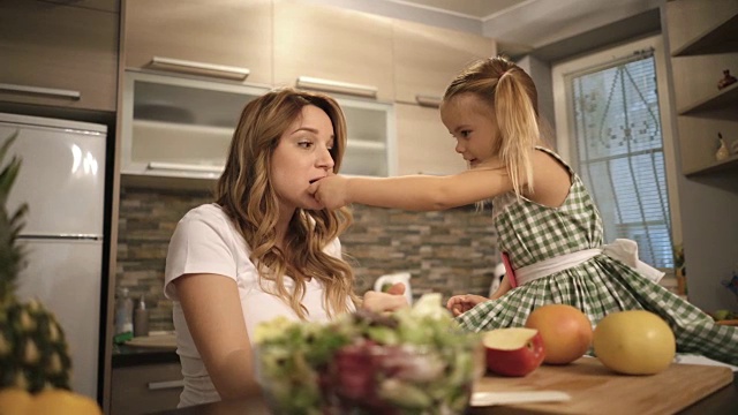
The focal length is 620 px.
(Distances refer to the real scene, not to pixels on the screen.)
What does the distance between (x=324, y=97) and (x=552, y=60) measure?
2.98 m

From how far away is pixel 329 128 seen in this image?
1.48 metres

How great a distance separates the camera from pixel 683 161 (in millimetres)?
3100

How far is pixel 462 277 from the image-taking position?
391cm

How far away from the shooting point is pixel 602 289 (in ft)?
4.04

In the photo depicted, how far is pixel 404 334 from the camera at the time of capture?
431mm

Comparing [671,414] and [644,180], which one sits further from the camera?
[644,180]

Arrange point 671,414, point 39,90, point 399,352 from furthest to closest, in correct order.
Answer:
point 39,90 > point 671,414 > point 399,352

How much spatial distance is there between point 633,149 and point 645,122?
16 centimetres

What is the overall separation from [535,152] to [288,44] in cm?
201

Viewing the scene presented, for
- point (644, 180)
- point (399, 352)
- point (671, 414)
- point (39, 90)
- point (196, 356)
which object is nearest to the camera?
point (399, 352)

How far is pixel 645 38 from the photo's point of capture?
3.62 meters

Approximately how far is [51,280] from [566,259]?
193cm

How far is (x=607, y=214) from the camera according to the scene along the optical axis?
3.72m

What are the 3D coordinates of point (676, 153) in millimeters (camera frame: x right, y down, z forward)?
(1561, -272, 3172)

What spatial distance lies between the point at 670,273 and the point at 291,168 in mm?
2798

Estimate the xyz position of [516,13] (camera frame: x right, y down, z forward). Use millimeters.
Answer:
(941, -1244, 3998)

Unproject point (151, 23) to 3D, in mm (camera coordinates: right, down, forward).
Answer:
(-953, -806, 2738)

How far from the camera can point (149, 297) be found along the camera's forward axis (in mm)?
3031

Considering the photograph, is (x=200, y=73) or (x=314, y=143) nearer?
(x=314, y=143)

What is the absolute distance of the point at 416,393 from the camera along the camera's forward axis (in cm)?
40

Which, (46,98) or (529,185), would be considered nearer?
(529,185)

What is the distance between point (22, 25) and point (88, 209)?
30.1 inches
